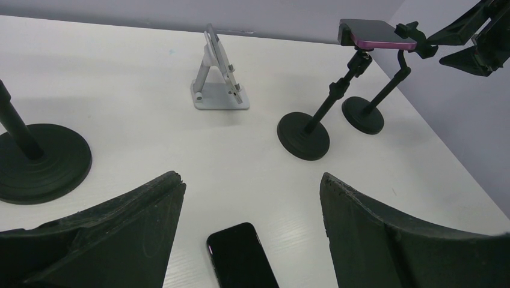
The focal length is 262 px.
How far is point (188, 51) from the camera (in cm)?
55.9
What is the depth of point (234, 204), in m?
0.392
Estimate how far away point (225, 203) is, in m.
0.389
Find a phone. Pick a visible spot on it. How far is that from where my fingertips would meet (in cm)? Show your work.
Where the fingertips would meet: pixel (249, 176), depth ≈ 14.9 cm
Phone: pixel (242, 255), depth ≈ 34.5 cm
Forward = object depth - fingertip depth = 34.5 - 14.9 = 19.6 cm
Right of the fingertips ≈ -1.6 cm
Down from the fingertips ≈ 12.7 cm
Straight-line distance = √(forward² + right² + down²) = √(19.6² + (-1.6)² + 12.7²) = 23.4 cm
